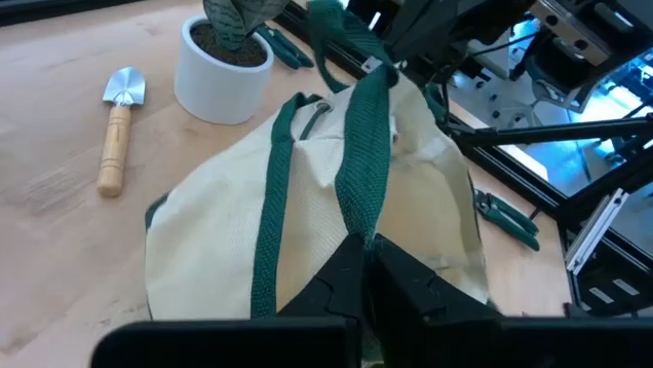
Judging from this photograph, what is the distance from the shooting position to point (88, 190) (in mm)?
263

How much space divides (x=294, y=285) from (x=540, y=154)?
3.28 m

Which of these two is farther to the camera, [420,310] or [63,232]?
[63,232]

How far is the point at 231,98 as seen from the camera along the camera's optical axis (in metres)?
0.34

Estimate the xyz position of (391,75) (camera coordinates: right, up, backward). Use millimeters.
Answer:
(29, 49, -149)

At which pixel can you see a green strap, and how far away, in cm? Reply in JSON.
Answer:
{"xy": [359, 205], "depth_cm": 11.0}

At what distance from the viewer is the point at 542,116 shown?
3.27m

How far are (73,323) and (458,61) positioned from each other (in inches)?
22.55

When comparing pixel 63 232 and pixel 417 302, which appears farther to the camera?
pixel 63 232

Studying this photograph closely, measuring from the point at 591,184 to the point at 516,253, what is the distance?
0.21 meters

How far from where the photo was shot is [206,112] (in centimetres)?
35.4

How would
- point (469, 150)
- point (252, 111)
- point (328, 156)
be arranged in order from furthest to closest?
point (469, 150) > point (252, 111) > point (328, 156)

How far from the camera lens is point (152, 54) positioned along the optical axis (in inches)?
15.29

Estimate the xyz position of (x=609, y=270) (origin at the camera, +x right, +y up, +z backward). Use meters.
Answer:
(0.514, -0.158, -0.592)

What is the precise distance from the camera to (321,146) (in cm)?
13.6

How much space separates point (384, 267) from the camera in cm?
8.1

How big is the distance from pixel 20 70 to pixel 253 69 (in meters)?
0.21

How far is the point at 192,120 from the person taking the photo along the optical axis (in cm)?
35.5
